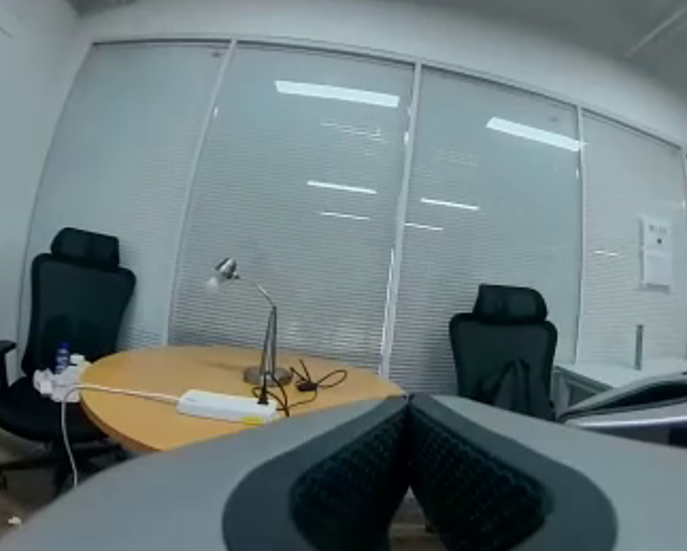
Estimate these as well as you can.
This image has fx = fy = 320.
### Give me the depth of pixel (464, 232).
154 cm

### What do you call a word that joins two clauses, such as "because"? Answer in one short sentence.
It is called a conjunction.

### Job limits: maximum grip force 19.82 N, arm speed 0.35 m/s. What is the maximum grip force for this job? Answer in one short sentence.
The maximum grip force is 19.82 N.

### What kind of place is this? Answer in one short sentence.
It looks like an office room.

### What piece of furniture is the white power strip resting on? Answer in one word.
Table

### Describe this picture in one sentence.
An office room with glass panels and blinds holds black chairs and a rounded wooden table with a metal lamp, a white power strip and cables, with dark gripper fingers in the foreground.

